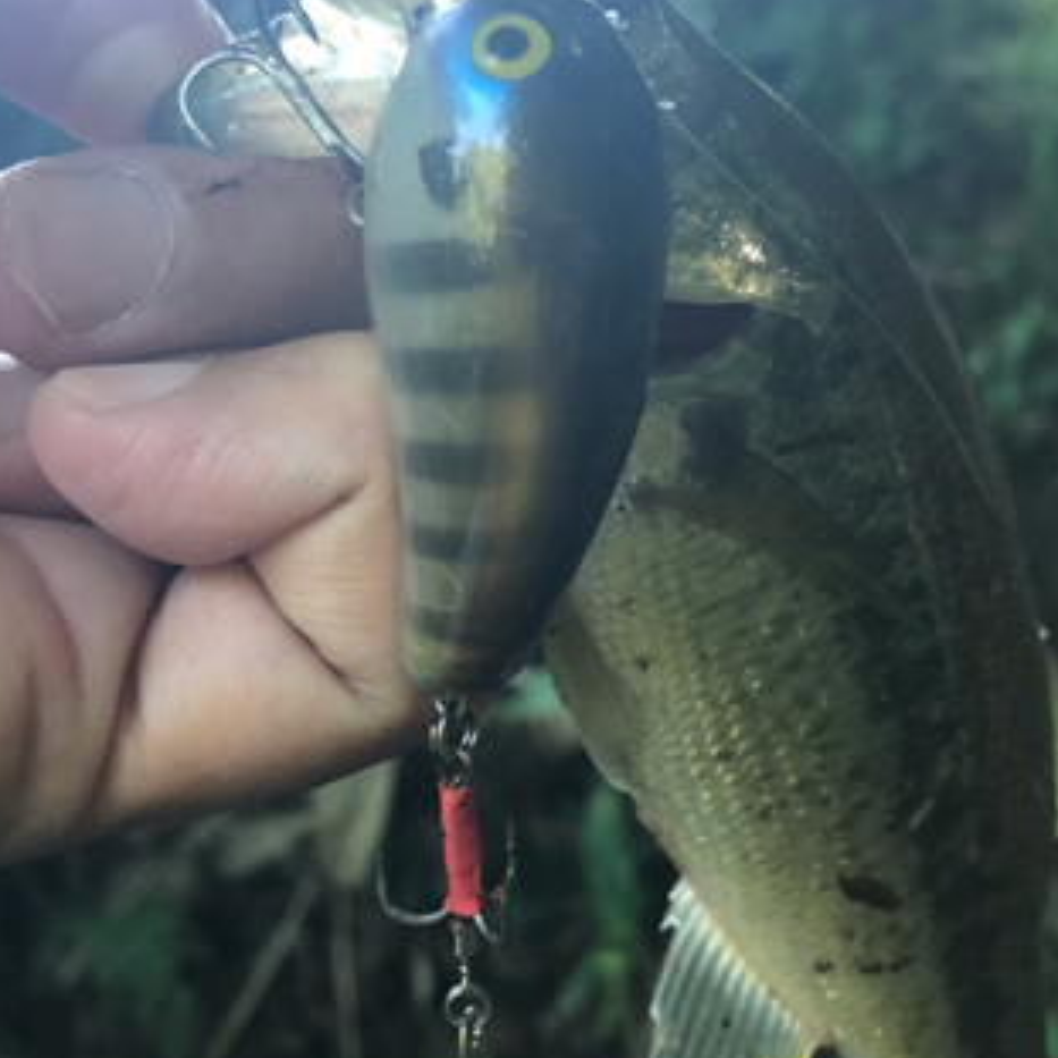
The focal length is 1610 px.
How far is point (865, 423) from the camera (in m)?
0.166
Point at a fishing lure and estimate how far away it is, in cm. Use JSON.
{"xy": [498, 362], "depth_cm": 11.6}
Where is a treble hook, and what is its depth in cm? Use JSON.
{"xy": [457, 841], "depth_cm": 14.1}
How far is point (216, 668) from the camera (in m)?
0.161
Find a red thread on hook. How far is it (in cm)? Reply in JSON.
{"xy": [460, 848], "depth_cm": 14.1}
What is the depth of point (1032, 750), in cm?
18.3
